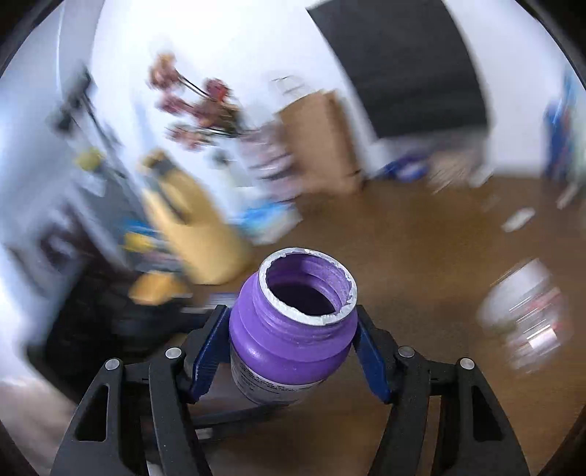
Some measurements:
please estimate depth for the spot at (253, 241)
555 mm
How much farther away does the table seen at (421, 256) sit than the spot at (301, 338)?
200 mm
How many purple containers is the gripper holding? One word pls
One
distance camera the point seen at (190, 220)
405 mm
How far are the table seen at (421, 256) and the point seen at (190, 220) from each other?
403 mm
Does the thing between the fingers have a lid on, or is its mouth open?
Mouth open, no lid
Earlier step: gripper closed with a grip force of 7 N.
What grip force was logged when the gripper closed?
The logged grip force was 7 N.
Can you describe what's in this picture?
A gripper with black arms and blue fingertips holds a purple open-mouthed container above a brown surface, with a blurry yellow container, reddish flowers and a brown bag in the background.
